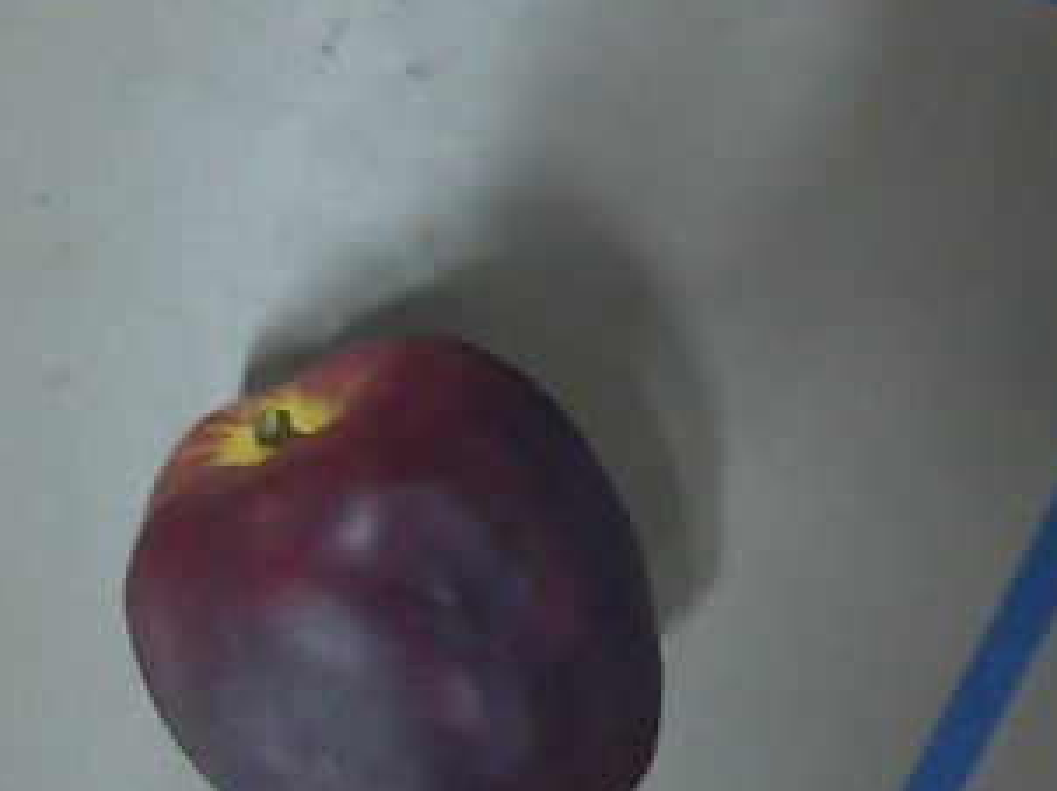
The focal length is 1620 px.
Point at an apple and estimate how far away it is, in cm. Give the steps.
Pixel: (386, 579)
Edges: (184, 746), (631, 522)
Span in the image = sqrt((631 - 184)^2 + (746 - 522)^2) = 500 px
Actual span ≈ 7.4 cm
Depth = focal length * actual span / span in the image = 1620 * 7.4 / 500 = 24.0 cm
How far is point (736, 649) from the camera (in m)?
0.290
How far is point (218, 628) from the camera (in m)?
0.228
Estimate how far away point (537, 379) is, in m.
0.277
